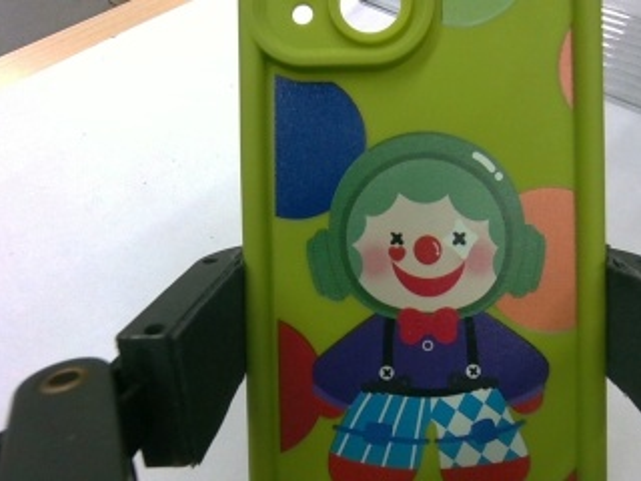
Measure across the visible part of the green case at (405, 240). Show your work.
Actual size ~ 6.7 cm
Edge pixels: (245, 240), (603, 240)
Size in the image = 603 - 245 = 358 px
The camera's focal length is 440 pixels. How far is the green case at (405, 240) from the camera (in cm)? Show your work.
Depth = focal length * actual size / size in the image = 440 * 6.7 / 358 = 8.2 cm
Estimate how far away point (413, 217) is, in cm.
8.1
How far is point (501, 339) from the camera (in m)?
0.082
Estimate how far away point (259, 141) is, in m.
0.080
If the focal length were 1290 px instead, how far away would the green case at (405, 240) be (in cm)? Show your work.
Depth = focal length * actual size / size in the image = 1290 * 6.7 / 358 = 24.1 cm
